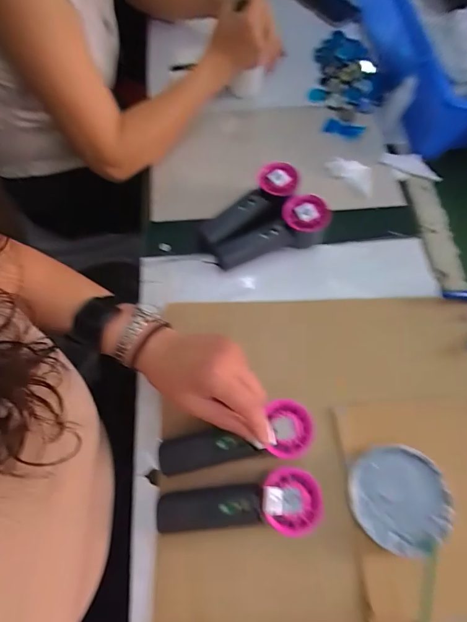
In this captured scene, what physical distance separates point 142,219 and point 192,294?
34.5 centimetres

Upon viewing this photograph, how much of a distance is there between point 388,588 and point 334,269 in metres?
0.362

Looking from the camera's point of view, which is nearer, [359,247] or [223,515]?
[223,515]

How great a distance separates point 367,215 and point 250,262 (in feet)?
0.659

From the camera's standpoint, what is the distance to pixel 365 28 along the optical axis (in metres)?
0.740

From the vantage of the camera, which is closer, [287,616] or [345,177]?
[287,616]

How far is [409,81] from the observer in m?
0.531

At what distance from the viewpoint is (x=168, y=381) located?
13.20 inches

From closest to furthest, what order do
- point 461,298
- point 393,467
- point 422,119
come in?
point 393,467
point 461,298
point 422,119

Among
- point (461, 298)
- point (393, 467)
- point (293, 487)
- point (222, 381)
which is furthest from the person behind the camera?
point (461, 298)

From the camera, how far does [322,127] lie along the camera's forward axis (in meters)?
0.592

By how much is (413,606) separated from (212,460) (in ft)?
0.760

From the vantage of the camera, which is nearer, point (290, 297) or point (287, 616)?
point (287, 616)

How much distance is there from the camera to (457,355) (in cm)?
46.0

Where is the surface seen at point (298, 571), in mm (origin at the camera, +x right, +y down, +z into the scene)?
(69, 277, 376)

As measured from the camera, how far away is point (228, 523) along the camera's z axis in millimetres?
339

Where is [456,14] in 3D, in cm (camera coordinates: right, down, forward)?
(33.1, -44.0, 52.5)

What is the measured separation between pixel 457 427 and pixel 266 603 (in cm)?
28.3

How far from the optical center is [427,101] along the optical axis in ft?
1.744

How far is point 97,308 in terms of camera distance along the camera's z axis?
357mm

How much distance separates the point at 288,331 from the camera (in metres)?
0.499

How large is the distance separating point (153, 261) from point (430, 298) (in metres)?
0.376

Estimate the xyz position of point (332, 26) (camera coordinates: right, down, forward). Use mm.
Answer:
(200, -573, 711)
